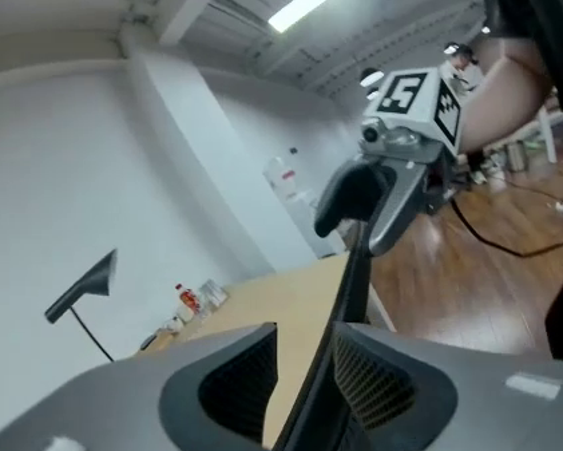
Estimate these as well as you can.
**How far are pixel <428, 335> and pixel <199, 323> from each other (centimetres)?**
125.1 cm

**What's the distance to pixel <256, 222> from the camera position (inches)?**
59.5 in

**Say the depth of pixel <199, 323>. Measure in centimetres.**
95.5 cm

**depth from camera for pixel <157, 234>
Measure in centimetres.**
120.2 cm

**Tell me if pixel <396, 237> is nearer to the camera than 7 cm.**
nope

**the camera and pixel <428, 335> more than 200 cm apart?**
nope

